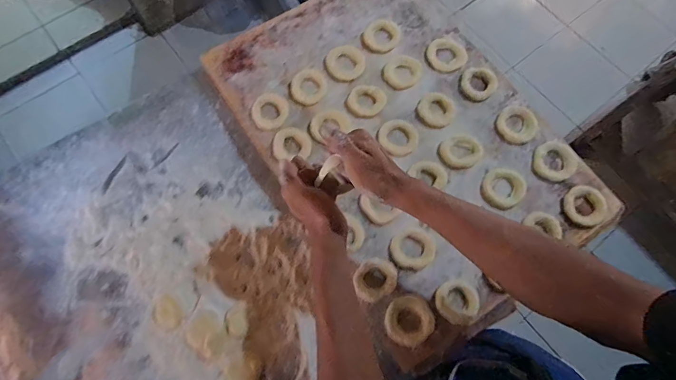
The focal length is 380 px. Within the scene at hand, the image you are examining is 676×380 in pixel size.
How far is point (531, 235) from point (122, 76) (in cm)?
181.5

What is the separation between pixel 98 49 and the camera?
174.1cm

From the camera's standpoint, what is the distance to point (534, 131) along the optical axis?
616mm

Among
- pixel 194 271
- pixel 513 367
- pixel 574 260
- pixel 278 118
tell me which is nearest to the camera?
pixel 574 260

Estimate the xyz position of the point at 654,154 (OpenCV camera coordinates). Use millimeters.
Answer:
(1260, -141, 1517)

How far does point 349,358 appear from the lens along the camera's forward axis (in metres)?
0.429

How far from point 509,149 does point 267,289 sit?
43.9 cm

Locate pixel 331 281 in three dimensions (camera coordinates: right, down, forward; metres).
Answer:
(-0.008, 0.109, 0.452)

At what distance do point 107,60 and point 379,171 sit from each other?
1786 millimetres

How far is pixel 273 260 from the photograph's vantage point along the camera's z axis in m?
0.584

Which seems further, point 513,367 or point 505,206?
point 505,206

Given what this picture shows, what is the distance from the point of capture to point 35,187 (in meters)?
0.609

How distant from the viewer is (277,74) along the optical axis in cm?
65.3

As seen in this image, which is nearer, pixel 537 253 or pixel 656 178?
pixel 537 253

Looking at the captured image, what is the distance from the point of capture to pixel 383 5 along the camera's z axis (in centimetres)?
69.3

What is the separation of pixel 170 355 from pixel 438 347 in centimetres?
37.6

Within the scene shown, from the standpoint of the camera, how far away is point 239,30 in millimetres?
1874

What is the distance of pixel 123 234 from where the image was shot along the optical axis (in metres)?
0.588

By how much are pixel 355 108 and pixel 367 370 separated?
0.393 metres

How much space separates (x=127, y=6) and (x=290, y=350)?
1.883m

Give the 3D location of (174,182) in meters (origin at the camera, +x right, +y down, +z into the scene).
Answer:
(-0.267, -0.013, 0.622)

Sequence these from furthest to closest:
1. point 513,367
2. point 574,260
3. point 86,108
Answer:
point 86,108 → point 513,367 → point 574,260

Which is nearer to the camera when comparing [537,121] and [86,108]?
[537,121]
